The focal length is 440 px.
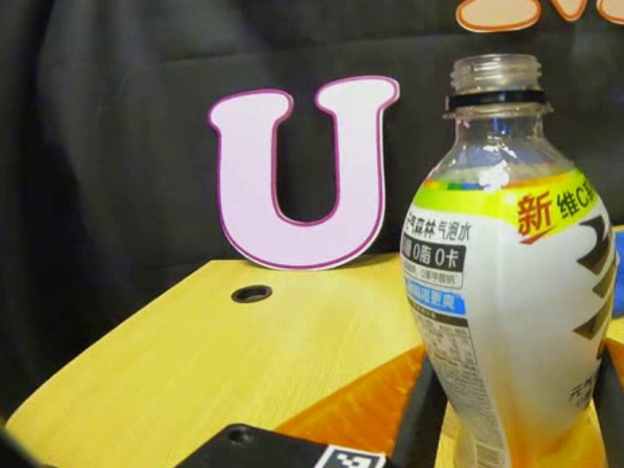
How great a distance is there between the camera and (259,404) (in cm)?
30.1

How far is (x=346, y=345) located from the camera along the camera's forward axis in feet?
1.22

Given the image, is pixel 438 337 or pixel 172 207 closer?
pixel 438 337

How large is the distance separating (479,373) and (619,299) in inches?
11.17

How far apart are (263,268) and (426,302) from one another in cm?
55.3

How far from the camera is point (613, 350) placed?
0.10 metres

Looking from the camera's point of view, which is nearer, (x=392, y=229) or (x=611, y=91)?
(x=611, y=91)

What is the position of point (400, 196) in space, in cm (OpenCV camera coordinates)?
(11.9, -5.7, 56.6)

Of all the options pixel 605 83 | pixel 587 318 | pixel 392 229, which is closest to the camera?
pixel 587 318

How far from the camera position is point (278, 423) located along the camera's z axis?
274 millimetres

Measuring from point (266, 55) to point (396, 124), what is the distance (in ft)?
0.71

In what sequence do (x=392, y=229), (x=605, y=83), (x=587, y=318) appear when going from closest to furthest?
(x=587, y=318) → (x=605, y=83) → (x=392, y=229)

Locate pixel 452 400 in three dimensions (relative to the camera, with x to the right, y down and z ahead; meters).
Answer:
(0.037, 0.059, 0.119)

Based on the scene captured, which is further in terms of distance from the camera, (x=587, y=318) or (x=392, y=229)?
(x=392, y=229)

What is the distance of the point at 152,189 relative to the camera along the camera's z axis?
2.259 ft

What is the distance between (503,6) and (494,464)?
54.1 centimetres

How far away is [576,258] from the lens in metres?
0.08

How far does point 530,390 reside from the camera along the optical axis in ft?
0.31

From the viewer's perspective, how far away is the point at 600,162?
0.46 metres

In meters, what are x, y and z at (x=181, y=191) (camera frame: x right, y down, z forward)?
(-0.217, -0.065, 0.675)

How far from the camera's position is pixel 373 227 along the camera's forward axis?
559 millimetres

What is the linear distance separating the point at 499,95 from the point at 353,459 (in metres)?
0.10

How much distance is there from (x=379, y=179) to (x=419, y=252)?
456 millimetres
